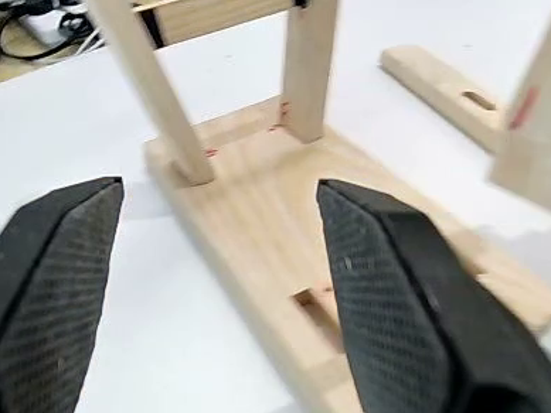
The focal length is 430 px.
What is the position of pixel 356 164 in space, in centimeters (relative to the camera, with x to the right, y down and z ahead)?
(5.5, -3.0, 30.5)

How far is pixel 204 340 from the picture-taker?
23.7 centimetres

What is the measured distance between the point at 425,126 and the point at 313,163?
5.04 inches

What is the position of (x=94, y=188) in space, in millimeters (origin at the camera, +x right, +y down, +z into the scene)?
(-38, -4, 85)

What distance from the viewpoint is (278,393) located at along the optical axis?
0.22 metres

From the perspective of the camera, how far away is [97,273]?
0.278 ft

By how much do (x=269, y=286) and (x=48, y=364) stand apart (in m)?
0.17

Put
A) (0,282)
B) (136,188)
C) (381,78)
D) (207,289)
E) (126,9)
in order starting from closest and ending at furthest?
(0,282), (126,9), (207,289), (136,188), (381,78)

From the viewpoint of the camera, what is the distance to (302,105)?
0.31 m

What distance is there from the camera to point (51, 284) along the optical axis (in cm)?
6.4

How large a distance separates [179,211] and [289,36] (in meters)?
0.15

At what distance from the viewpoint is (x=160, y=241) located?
284mm

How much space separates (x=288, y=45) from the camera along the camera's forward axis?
304mm

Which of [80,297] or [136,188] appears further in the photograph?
[136,188]

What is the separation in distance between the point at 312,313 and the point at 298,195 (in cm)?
8.2

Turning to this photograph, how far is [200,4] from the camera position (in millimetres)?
239

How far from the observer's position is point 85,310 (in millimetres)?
79

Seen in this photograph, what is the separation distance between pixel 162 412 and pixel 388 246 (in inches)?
7.19

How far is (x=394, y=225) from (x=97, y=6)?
19.2cm

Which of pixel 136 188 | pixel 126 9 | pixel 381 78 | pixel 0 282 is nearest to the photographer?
pixel 0 282

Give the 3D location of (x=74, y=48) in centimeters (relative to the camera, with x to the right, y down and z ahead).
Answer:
(-24.8, -19.5, 49.4)

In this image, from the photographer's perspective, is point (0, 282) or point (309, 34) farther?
point (309, 34)
